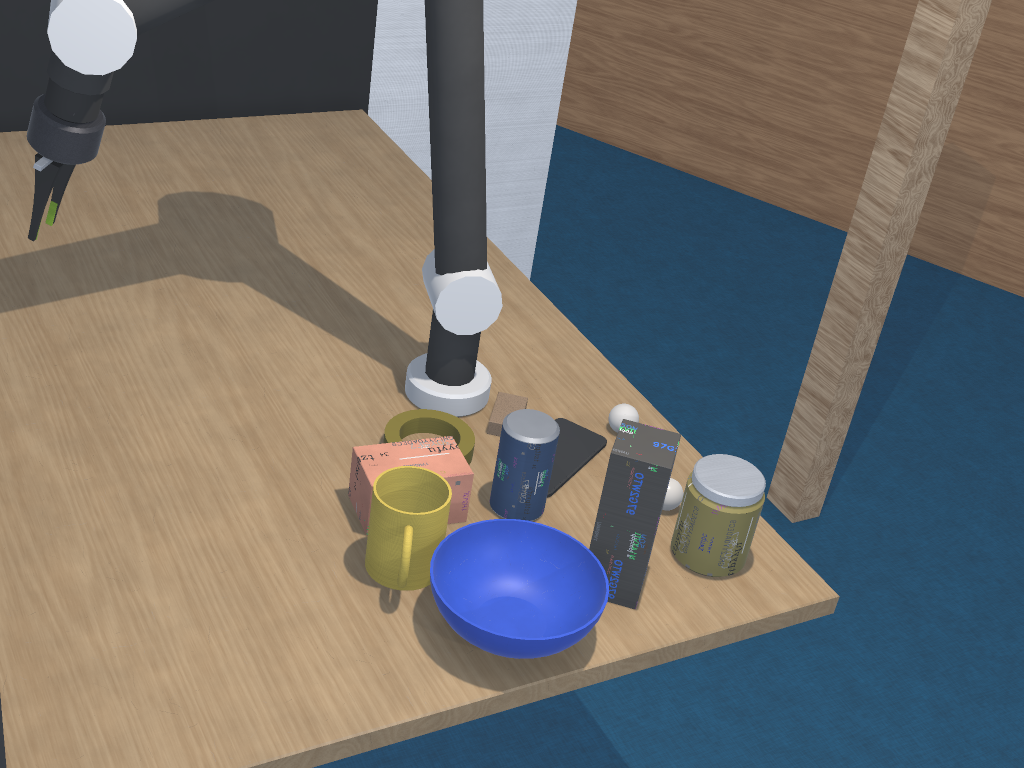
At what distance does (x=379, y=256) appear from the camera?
2.109m

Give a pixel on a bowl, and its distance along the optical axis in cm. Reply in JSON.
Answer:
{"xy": [518, 587], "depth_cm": 150.6}

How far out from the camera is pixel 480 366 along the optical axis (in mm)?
1820

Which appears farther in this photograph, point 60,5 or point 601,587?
point 601,587

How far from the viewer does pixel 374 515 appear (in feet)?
4.780

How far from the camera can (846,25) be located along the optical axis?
4137 millimetres

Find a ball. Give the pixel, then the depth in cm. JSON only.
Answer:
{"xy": [622, 413], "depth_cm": 177.3}

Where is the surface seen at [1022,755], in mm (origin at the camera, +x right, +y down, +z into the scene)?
(949, 691, 2556)

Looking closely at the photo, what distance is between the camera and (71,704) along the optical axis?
1289mm

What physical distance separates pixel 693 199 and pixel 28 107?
2577mm

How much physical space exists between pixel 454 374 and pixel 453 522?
242mm

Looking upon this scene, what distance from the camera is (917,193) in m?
2.643

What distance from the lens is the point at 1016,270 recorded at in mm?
4167

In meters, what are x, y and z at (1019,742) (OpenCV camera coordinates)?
(0.954, 0.674, 2.584)

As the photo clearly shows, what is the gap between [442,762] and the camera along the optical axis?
7.697ft

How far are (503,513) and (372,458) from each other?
169mm

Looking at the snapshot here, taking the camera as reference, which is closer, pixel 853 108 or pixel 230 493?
pixel 230 493

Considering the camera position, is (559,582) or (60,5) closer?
(60,5)

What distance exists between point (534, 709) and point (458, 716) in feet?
3.756
